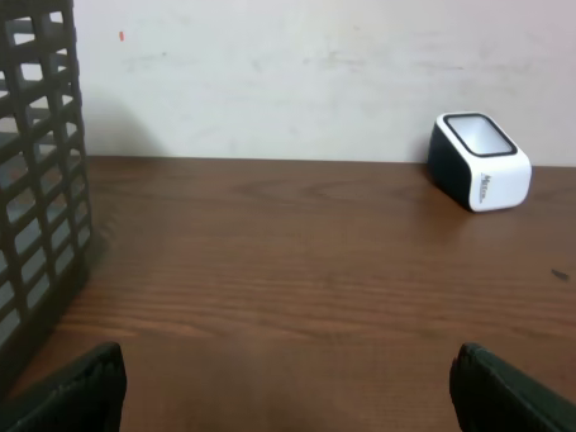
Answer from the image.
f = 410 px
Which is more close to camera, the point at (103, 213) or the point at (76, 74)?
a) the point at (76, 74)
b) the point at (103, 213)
a
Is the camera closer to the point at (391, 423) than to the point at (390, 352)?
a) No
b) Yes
b
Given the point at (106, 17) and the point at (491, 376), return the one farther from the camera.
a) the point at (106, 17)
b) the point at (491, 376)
a
